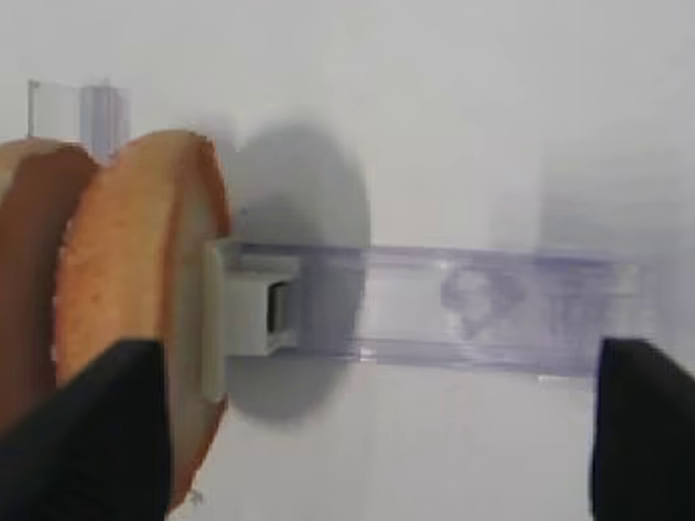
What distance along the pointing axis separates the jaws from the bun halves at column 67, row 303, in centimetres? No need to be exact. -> 8 cm
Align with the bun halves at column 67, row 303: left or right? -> left
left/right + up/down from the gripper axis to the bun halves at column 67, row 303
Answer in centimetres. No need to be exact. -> left: 7 cm, then down: 3 cm
